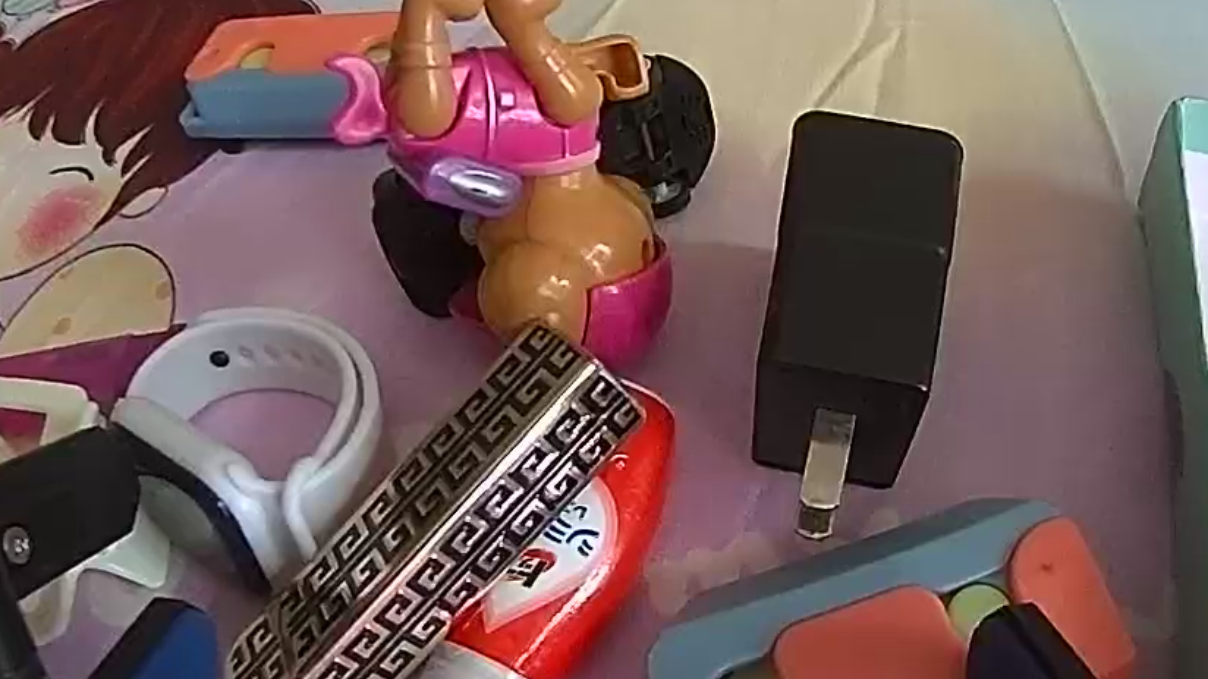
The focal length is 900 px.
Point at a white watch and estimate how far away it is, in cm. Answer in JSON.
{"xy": [239, 349], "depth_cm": 17.4}
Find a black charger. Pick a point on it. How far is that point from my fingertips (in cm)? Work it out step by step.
Where the fingertips would meet: at (592, 591), depth ≈ 12.9 cm
Black charger: at (849, 343), depth ≈ 12.6 cm
Forward = object depth - fingertip depth = 12.6 - 12.9 = -0.3 cm
Right of the fingertips ≈ 3.7 cm
Down from the fingertips ≈ -3.6 cm
Distance = sqrt(forward^2 + right^2 + down^2) = sqrt((-0.3)^2 + 3.7^2 + (-3.6)^2) = 5.2 cm
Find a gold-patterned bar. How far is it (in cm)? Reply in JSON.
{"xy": [499, 470], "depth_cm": 12.4}
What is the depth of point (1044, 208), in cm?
17.9
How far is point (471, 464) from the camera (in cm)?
12.7
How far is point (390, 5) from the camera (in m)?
0.255
